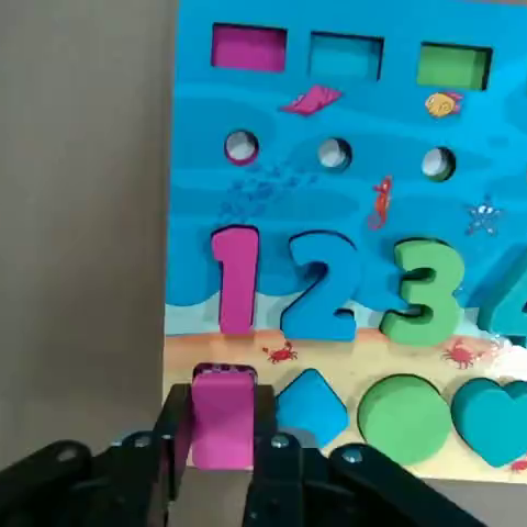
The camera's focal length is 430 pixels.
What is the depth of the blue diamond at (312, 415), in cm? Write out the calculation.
Physical size ≈ 2.7 cm
Endpoints: (288, 387), (333, 439)
Size in the image = √((333 - 288)² + (439 - 387)²) = 69 px
Depth = focal length × physical size / size in the image = 430 × 2.7 / 69 = 16.8 cm
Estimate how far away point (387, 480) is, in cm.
9.2
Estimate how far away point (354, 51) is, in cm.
14.3
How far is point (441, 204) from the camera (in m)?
0.149
